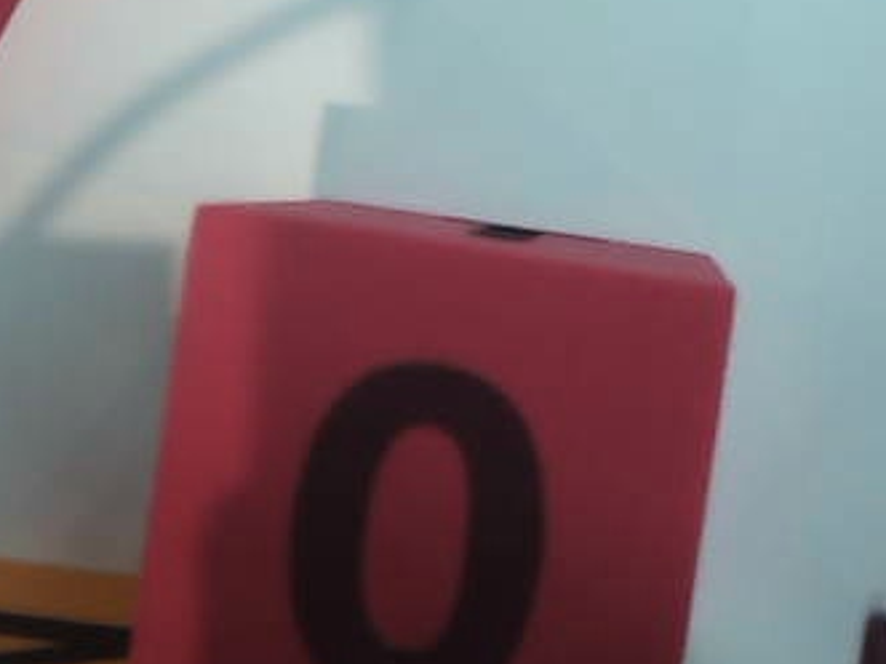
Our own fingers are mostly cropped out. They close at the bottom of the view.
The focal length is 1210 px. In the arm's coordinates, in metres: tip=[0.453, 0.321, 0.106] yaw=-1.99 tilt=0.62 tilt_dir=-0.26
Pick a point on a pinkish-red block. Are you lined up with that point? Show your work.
Pinkish-red block: pixel (441, 425)
Spot straight below the gripper: (413, 593)
Gap right in the image: about 0.002 m
Gap up in the image: about 0.015 m
Image right, in the arm's axes = (cos(yaw), sin(yaw)) = (cos(-1.99), sin(-1.99)) = (-0.407, -0.913)
Image up, in the arm's axes = (-sin(yaw), cos(yaw)) = (0.913, -0.407)
Move = gap right * image right + gap up * image up = 0.002 * (-0.407, -0.913) + 0.015 * (0.913, -0.407) = (0.013, -0.008) m
Goal = tip + move = (0.453, 0.321) + (0.013, -0.008) = (0.466, 0.313) m
Length of the move = sqrt(0.013^2 + (-0.008)^2) = 0.015 m
Lined up (within 0.02 m)? 0.015 < 0.02, so yes
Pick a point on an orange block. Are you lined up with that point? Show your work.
Orange block: pixel (20, 641)
Spot straight below the gripper: (413, 593)
Gap right in the image: about -0.049 m
Gap up in the image: about -0.014 m
Image right, in the arm's axes = (cos(yaw), sin(yaw)) = (cos(-1.99), sin(-1.99)) = (-0.407, -0.913)
Image up, in the arm's axes = (-sin(yaw), cos(yaw)) = (0.913, -0.407)
Move = gap right * image right + gap up * image up = -0.049 * (-0.407, -0.913) + (-0.014) * (0.913, -0.407) = (0.007, 0.050) m
Goal = tip + move = (0.453, 0.321) + (0.007, 0.050) = (0.460, 0.371) m
Length of the move = sqrt(0.007^2 + 0.050^2) = 0.050 m
Lined up (within 0.02 m)? 0.050 >= 0.02, so no
